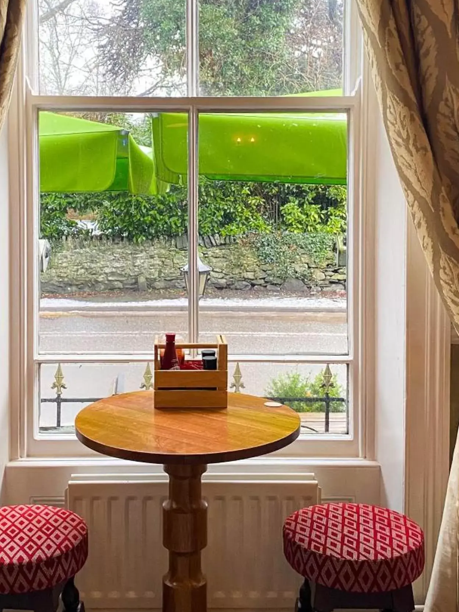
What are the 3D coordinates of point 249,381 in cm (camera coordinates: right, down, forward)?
(6, 23, 228)

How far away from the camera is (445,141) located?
178cm

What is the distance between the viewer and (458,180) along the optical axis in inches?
71.1

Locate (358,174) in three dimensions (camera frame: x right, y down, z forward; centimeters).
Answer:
(40, -41, 218)

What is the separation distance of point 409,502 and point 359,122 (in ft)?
3.64

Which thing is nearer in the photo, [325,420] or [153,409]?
[153,409]

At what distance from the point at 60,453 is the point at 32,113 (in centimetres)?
106

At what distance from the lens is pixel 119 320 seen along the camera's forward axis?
7.33 ft

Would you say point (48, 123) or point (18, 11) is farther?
point (48, 123)

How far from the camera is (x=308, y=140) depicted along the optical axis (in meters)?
2.16

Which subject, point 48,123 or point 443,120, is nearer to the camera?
point 443,120

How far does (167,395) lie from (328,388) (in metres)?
0.63

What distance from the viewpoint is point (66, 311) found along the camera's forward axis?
7.28 feet

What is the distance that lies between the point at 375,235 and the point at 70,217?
95 centimetres

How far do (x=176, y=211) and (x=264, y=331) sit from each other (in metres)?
0.47

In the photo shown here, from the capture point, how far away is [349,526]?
5.96 feet

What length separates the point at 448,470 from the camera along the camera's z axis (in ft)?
6.82

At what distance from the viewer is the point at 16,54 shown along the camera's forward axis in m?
1.76

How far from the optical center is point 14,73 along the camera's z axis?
1819 millimetres

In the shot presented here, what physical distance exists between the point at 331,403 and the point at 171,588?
77cm

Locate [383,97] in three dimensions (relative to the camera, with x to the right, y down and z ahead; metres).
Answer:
(0.40, -0.54, 1.82)
